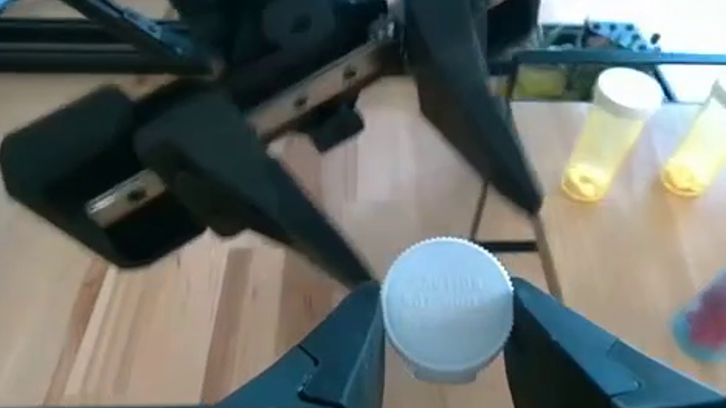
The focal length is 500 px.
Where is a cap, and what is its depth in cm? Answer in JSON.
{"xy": [445, 300], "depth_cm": 9.7}
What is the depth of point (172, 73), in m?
0.519
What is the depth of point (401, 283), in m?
0.099
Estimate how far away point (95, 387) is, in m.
0.323
